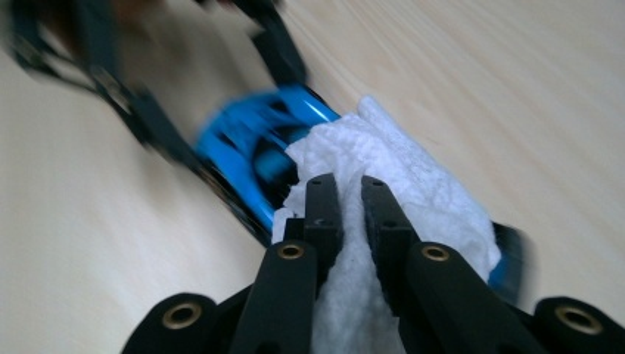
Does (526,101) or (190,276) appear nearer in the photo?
(190,276)

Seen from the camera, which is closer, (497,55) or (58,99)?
(58,99)

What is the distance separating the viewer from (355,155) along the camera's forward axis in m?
0.116

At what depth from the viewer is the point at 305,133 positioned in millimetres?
153

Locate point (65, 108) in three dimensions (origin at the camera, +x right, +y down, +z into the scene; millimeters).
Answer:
(-134, -37, 173)

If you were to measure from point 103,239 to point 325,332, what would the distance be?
0.117 m

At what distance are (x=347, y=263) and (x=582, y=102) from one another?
0.721 ft

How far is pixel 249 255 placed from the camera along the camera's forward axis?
13.9 cm

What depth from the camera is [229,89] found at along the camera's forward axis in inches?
7.44

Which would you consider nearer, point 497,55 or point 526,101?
point 526,101

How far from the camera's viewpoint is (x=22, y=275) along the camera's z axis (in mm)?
128

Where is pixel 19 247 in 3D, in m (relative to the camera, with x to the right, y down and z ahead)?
(-0.123, 0.030, 0.134)

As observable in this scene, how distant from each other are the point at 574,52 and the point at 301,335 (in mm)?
289

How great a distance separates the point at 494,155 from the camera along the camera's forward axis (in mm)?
177

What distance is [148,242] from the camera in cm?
13.9

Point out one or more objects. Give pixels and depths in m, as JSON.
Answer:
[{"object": "soft white wipe", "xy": [401, 173], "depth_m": 0.109}]

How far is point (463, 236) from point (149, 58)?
0.658 ft

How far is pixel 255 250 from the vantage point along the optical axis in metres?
0.141
